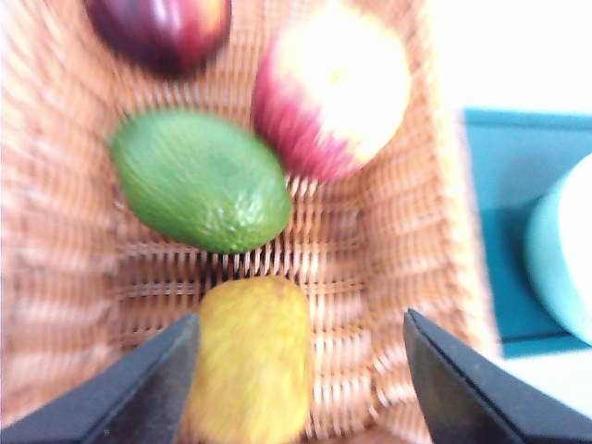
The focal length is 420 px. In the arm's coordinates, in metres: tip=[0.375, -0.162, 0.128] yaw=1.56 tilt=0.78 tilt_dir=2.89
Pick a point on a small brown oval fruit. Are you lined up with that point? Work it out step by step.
Small brown oval fruit: pixel (250, 356)
Going straight down, the gripper lands at: (277, 343)
Gap right in the image ~ -0.011 m
Gap up in the image ~ -0.005 m
Image right, in the arm's axes = (cos(yaw), sin(yaw)) = (cos(1.56), sin(1.56)) = (0.011, 1.000)
Image up, in the arm's axes = (-sin(yaw), cos(yaw)) = (-1.000, 0.011)
Move = gap right * image right + gap up * image up = -0.011 * (0.011, 1.000) + (-0.005) * (-1.000, 0.011) = (0.005, -0.011) m
Goal = tip + move = (0.375, -0.162) + (0.005, -0.011) = (0.380, -0.173) m
Length of the move = sqrt(0.005**2 + (-0.011)**2) = 0.012 m
Lined up (within 0.02 m)? 0.012 < 0.02, so yes
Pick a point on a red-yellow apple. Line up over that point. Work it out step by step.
Red-yellow apple: pixel (334, 89)
Going straight down, the gripper lands at: (277, 343)
Gap right in the image ~ 0.016 m
Gap up in the image ~ 0.100 m
Image right, in the arm's axes = (cos(yaw), sin(yaw)) = (cos(1.56), sin(1.56)) = (0.011, 1.000)
Image up, in the arm's axes = (-sin(yaw), cos(yaw)) = (-1.000, 0.011)
Move = gap right * image right + gap up * image up = 0.016 * (0.011, 1.000) + 0.100 * (-1.000, 0.011) = (-0.100, 0.017) m
Goal = tip + move = (0.375, -0.162) + (-0.100, 0.017) = (0.275, -0.145) m
Length of the move = sqrt((-0.100)**2 + 0.017**2) = 0.101 m
Lined up to begin with (within 0.02 m)? 0.101 >= 0.02, so no
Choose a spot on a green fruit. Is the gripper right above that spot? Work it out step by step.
Green fruit: pixel (200, 180)
Going straight down, the gripper lands at: (277, 343)
Gap right in the image ~ -0.037 m
Gap up in the image ~ 0.064 m
Image right, in the arm's axes = (cos(yaw), sin(yaw)) = (cos(1.56), sin(1.56)) = (0.011, 1.000)
Image up, in the arm's axes = (-sin(yaw), cos(yaw)) = (-1.000, 0.011)
Move = gap right * image right + gap up * image up = -0.037 * (0.011, 1.000) + 0.064 * (-1.000, 0.011) = (-0.064, -0.036) m
Goal = tip + move = (0.375, -0.162) + (-0.064, -0.036) = (0.311, -0.198) m
Length of the move = sqrt((-0.064)**2 + (-0.036)**2) = 0.073 m
Lined up (within 0.02 m)? 0.073 >= 0.02, so no
